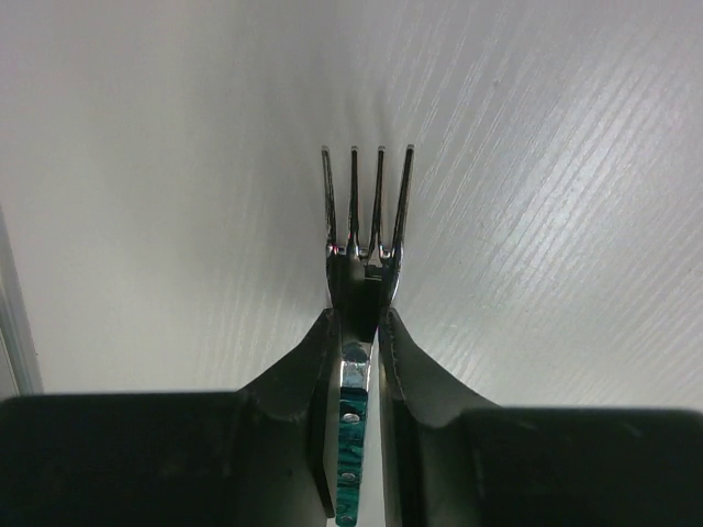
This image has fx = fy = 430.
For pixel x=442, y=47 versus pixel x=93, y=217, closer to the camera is pixel x=442, y=47.
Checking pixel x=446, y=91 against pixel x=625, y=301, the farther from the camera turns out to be pixel x=625, y=301.
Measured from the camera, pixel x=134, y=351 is 6.7 inches away.
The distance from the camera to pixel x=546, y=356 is 5.9 inches.
